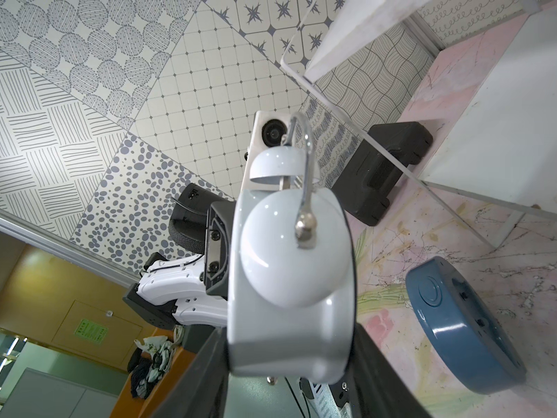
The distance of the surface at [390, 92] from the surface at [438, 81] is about 13 cm.
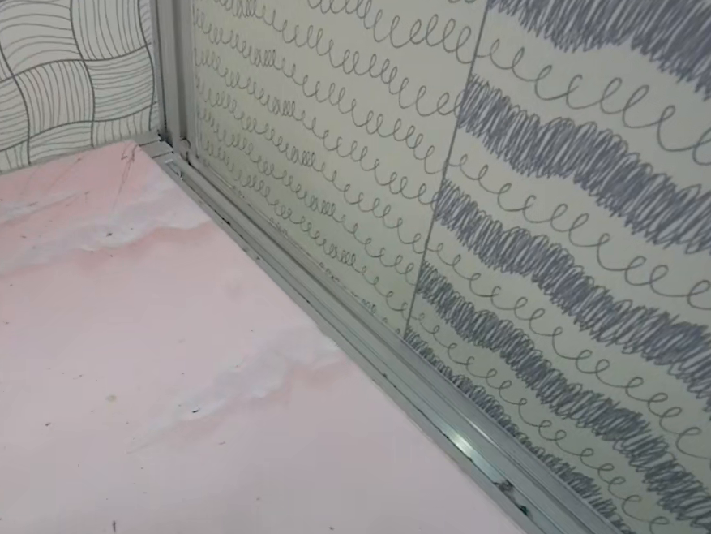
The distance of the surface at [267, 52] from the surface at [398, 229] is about 18 cm.
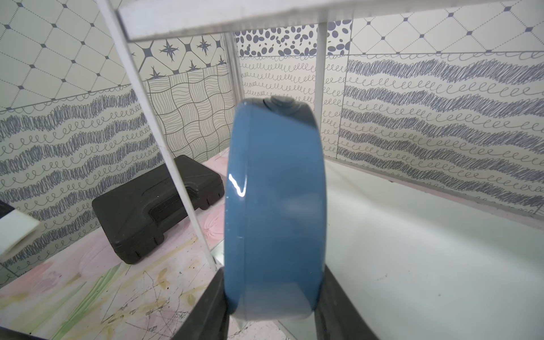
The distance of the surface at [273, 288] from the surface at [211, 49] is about 69 cm.
